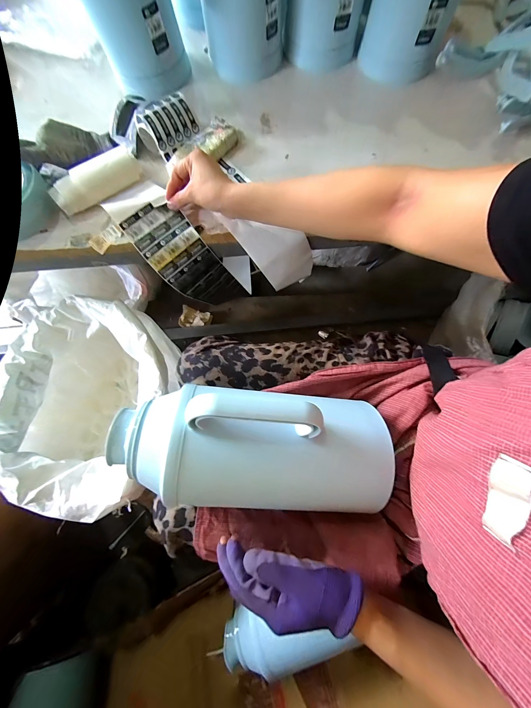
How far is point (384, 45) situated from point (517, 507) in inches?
30.19

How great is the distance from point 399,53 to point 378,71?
0.146 feet

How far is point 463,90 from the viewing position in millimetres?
513

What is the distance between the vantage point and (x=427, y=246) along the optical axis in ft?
0.897

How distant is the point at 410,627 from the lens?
267 mm

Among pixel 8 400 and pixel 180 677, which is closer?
pixel 8 400

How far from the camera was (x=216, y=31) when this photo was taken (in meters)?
0.480

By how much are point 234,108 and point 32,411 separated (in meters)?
0.708

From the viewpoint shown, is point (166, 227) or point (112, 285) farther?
point (112, 285)

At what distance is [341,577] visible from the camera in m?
0.270

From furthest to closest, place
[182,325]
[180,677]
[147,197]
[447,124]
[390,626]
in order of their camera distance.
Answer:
[182,325]
[180,677]
[447,124]
[147,197]
[390,626]

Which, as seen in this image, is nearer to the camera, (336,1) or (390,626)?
(390,626)

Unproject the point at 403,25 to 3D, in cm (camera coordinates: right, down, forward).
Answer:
(24.4, -57.9, 44.1)

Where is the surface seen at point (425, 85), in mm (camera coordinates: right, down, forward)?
(326, -546, 509)

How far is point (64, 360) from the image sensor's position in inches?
21.67

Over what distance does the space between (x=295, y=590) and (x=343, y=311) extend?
817 mm

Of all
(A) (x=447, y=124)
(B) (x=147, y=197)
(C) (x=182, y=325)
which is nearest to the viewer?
(B) (x=147, y=197)

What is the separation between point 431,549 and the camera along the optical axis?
9.19 inches

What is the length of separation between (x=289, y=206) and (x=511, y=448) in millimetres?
350

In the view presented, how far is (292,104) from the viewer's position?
0.496 meters

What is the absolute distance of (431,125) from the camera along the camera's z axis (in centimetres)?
49.6

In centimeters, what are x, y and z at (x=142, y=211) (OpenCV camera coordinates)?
(-20.7, -24.0, 42.1)

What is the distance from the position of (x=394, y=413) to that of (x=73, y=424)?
0.649m
